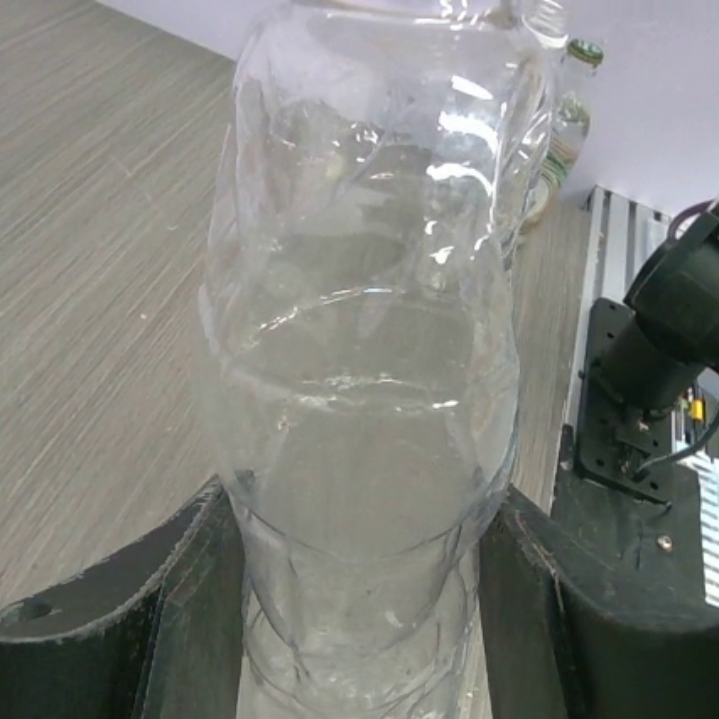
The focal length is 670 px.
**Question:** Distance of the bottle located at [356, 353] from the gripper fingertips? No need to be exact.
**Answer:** 53 mm.

